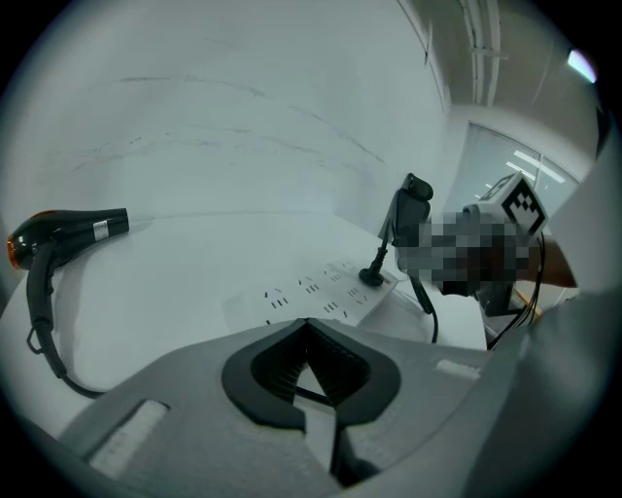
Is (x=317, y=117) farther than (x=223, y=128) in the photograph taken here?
Yes

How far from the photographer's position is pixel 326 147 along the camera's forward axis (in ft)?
1.43

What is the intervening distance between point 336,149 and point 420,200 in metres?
1.06

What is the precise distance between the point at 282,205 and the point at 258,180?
114 mm

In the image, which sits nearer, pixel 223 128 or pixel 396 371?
pixel 396 371

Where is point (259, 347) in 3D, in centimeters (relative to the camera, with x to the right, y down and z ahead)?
(-2.5, 4.9, 6.2)

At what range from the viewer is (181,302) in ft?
0.41

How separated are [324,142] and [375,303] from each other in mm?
491

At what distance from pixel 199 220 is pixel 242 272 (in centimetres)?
20.2

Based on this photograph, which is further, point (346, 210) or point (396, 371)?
point (346, 210)

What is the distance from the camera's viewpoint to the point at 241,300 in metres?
0.15

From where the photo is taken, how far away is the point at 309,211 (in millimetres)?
537

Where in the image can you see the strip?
(316,298)

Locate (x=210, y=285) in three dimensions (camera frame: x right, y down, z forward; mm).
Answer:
(-123, 47, 159)

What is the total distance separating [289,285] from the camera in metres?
0.17

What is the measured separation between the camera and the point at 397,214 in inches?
39.41

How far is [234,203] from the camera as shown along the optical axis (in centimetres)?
35.5

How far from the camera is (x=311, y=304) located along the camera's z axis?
0.15 meters
